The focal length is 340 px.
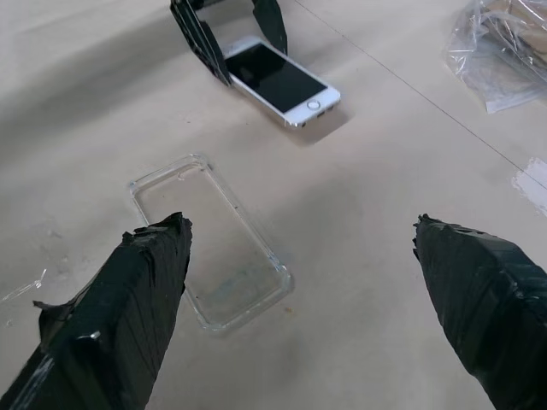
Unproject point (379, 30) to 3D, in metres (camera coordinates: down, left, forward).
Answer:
(-0.184, -0.116, 0.352)

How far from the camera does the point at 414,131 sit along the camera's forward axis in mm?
282

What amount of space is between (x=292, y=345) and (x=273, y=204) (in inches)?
3.79

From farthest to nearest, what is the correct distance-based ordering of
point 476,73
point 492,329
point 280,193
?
point 476,73, point 280,193, point 492,329

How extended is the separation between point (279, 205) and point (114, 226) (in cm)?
11.4

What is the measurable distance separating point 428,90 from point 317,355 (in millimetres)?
253

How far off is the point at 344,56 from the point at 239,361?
28.7 centimetres

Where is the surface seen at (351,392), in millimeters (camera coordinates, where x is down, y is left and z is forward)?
(98, -43, 175)

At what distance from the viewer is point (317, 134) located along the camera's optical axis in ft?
0.92

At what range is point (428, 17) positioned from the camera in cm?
37.1

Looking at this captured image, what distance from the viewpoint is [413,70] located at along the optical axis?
0.32 metres

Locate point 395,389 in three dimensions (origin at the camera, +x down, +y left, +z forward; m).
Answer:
(0.096, -0.066, 0.173)

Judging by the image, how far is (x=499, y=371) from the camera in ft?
0.21

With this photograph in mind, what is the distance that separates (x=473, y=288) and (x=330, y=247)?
153mm

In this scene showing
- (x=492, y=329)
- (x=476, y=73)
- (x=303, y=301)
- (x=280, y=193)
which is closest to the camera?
(x=492, y=329)

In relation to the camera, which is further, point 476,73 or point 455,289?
point 476,73

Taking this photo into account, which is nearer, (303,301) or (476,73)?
(303,301)

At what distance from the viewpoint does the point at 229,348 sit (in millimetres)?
186

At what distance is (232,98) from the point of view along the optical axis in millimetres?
298

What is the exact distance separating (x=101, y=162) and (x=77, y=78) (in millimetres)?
104

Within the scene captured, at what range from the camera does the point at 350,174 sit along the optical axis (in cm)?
25.8

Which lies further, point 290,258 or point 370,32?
point 370,32

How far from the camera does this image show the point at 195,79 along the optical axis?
30.7 cm
